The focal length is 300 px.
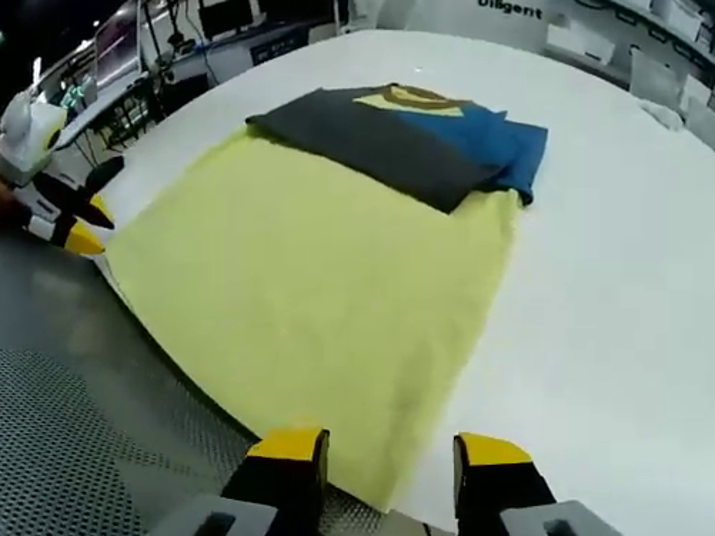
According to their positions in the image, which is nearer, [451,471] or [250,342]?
[451,471]

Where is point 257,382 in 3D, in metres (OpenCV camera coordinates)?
(-0.059, 0.065, 0.158)

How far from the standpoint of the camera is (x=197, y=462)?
0.428 feet

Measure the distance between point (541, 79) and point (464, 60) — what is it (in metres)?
0.18

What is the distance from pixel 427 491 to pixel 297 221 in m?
0.20

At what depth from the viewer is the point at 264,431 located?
14.0cm

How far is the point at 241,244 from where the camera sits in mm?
228

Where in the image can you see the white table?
[647, 268]

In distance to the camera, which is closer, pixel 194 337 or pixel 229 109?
pixel 194 337

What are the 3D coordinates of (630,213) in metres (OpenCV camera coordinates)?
(0.279, -0.067, 0.213)

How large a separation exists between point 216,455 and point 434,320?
15.3 centimetres

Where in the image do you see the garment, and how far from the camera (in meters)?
(390, 131), 0.304 meters

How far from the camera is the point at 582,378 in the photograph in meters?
0.13

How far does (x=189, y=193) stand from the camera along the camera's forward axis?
0.29m

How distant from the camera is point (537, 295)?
0.17 m

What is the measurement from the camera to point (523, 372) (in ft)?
0.47

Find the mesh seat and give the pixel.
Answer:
(33, 438)

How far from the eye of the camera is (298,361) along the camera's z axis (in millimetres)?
164

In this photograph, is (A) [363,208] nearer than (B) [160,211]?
Yes

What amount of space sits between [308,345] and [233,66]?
95.68 inches
